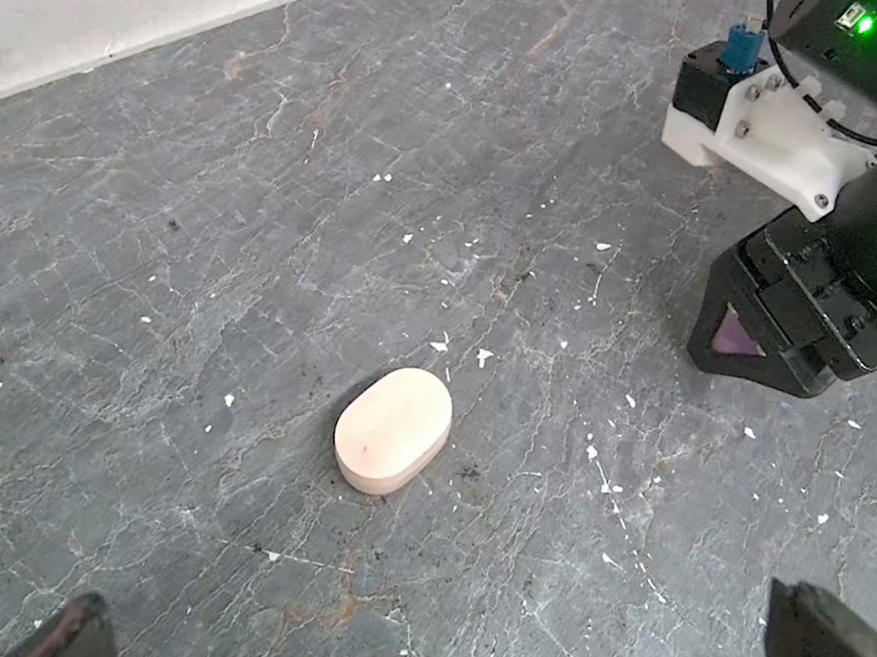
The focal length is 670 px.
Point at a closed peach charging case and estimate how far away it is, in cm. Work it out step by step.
Pixel: (393, 443)
Edges: (342, 475), (444, 383)
Size in pixels = sqrt((444 - 342)^2 + (475 - 383)^2) = 137 px
Physical size ≈ 6.2 cm
Depth = focal length * physical size / size in pixels = 670 * 6.2 / 137 = 30.3 cm
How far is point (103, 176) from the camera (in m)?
0.43
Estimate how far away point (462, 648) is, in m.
0.28
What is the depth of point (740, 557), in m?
0.31
